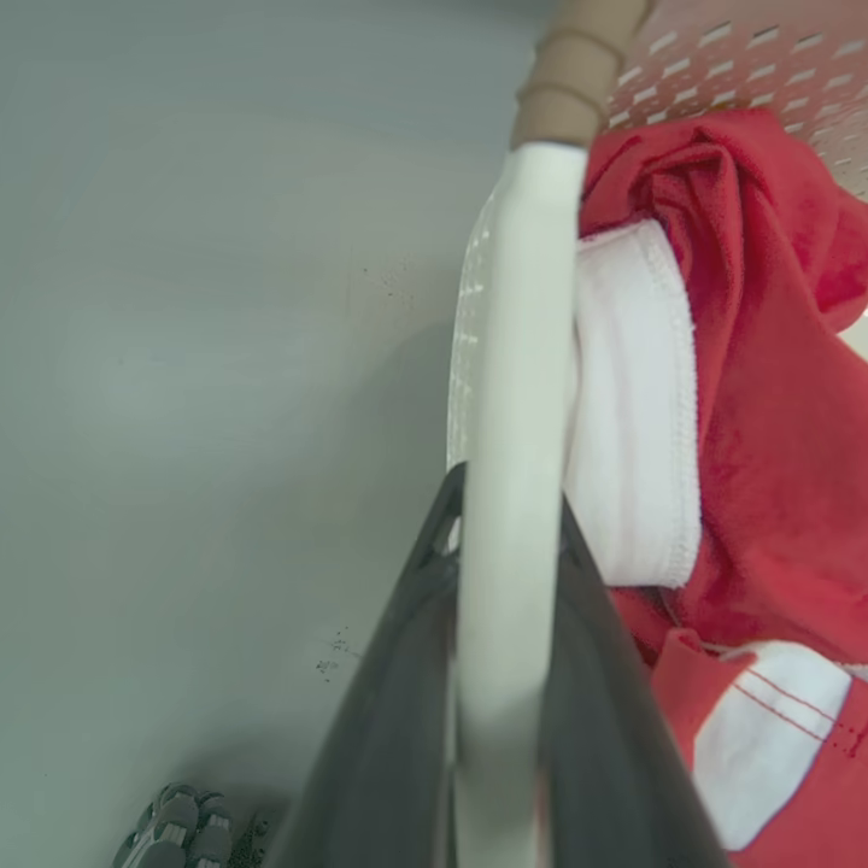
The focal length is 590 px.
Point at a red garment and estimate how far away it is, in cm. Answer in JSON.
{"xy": [828, 552], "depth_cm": 12.8}
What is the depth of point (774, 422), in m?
0.132
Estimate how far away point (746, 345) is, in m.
0.133
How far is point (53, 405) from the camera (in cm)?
32.5
